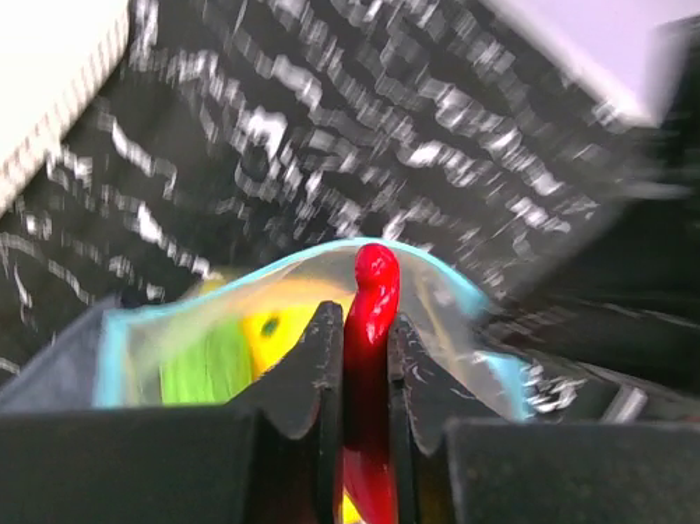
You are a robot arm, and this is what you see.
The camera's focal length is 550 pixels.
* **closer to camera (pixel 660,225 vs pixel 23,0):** pixel 660,225
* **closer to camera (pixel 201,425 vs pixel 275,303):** pixel 201,425
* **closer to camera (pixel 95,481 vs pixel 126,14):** pixel 95,481
